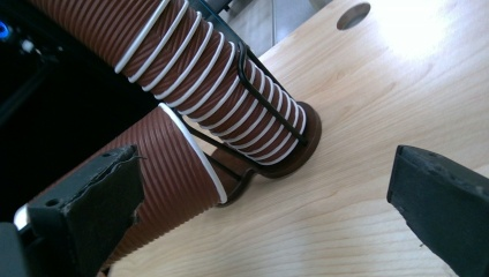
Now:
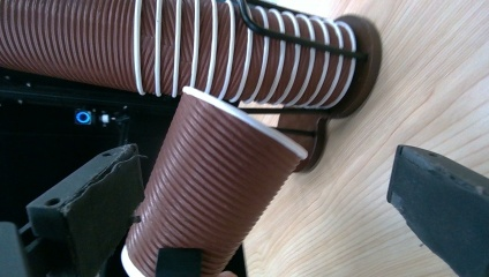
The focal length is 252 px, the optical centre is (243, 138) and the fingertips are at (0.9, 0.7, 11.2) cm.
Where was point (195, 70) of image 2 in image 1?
[178, 83]
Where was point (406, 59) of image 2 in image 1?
[330, 160]
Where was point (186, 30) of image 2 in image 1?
[190, 48]
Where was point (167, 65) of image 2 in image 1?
[158, 65]
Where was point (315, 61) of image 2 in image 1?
[271, 127]
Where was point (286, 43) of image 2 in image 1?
[258, 102]
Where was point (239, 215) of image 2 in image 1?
[156, 225]
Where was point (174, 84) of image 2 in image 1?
[153, 83]
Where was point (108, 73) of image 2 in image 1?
[100, 39]
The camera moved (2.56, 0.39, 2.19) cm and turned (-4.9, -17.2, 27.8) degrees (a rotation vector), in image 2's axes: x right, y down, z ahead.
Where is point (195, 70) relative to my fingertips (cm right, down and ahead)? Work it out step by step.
Match in image 1: (178, 83)
Lens distortion: small
With the camera's turn undone = (178, 83) rotated by (4.9, 17.2, -27.8) degrees = (229, 82)
Parallax in x = 229 − 195 = 34 px
Pixels from centre = 229 − 243 = -14 px
Depth = (focal length × move right − pixels from centre × move ahead) ÷ parallax = (252 × 2.56 − (-14) × 2.19) ÷ 34 = (645.12 − (-30.66)) ÷ 34 = 675.78 ÷ 34 = 19.9 cm
Right of the camera = (x − centre x) × depth ÷ focal length = (195 − 243) × 19.9 ÷ 252 = -3.8 cm
Down from the camera = (y − centre y) × depth ÷ focal length = (70 − 138) × 19.9 ÷ 252 = -5.4 cm
Offset = (right, down, depth) − fingertips = (-3.8, -5.4, 19.9) − (0.9, 0.7, 11.2) = (-4.7, -6.1, 8.7) cm
Would the fingertips close on that exact spot? no
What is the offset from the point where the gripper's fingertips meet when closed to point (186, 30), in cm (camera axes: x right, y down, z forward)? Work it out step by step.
Match in image 1: (190, 48)
Lens distortion: small
With the camera's turn undone = (190, 48) rotated by (4.9, 17.2, -27.8) degrees = (223, 45)
Parallax in x = 223 − 186 = 37 px
Pixels from centre = 223 − 243 = -20 px
Depth = (focal length × move right − pixels from centre × move ahead) ÷ parallax = (252 × 2.56 − (-20) × 2.19) ÷ 37 = (645.12 − (-43.8)) ÷ 37 = 688.92 ÷ 37 = 18.6 cm
Right of the camera = (x − centre x) × depth ÷ focal length = (186 − 243) × 18.6 ÷ 252 = -4.2 cm
Down from the camera = (y − centre y) × depth ÷ focal length = (30 − 138) × 18.6 ÷ 252 = -8.0 cm
Offset = (right, down, depth) − fingertips = (-4.2, -8.0, 18.6) − (0.9, 0.7, 11.2) = (-5.1, -8.7, 7.4) cm
Would the fingertips close on that exact spot? no
